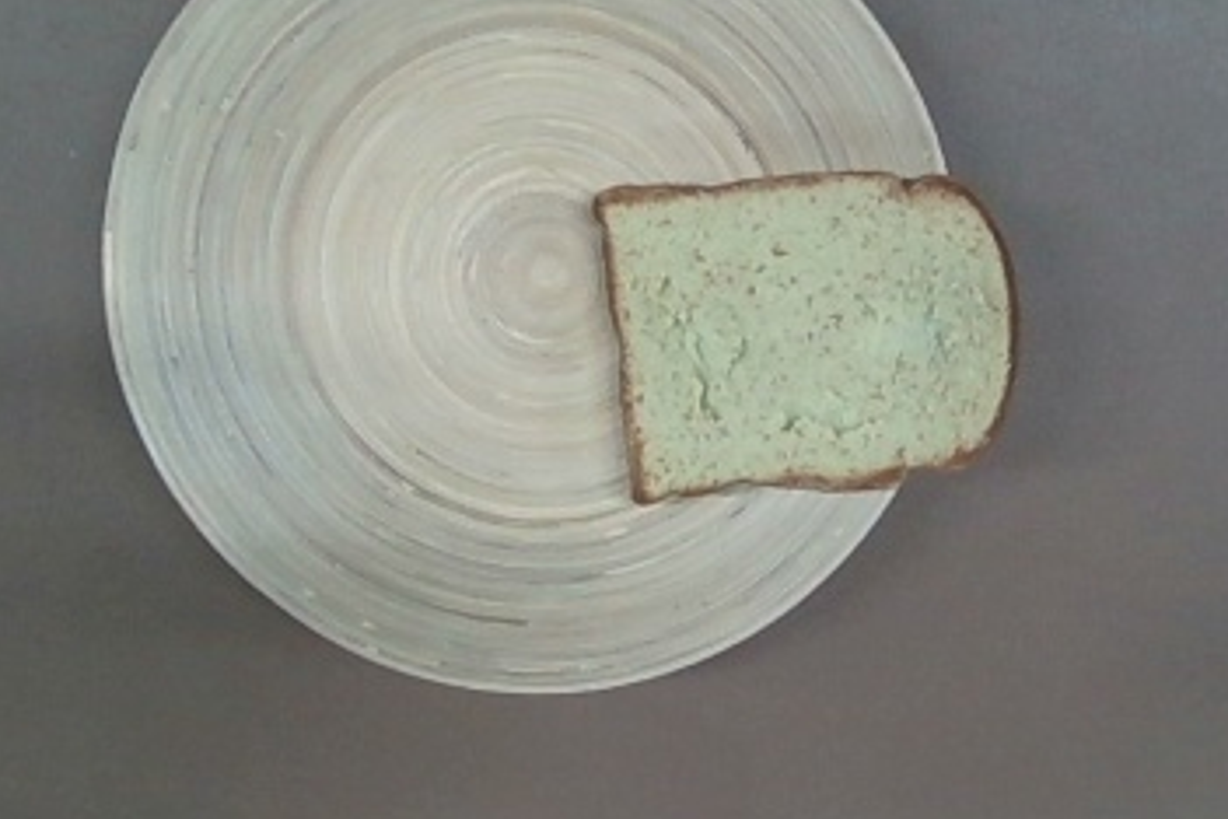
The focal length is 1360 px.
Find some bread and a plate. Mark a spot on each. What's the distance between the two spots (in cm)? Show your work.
Bread: at (802, 334), depth ≈ 47.4 cm
Plate: at (355, 320), depth ≈ 50.7 cm
Gap across the image ≈ 16.5 cm
Depth gap = 50.7 − 47.4 = 3.3 cm
Total distance = √(gap across the image² + depth gap²) = √(16.5² + 3.3²) = 16.8 cm
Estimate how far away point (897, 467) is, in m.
0.472
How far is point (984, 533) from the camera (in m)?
0.537
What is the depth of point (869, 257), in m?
0.464
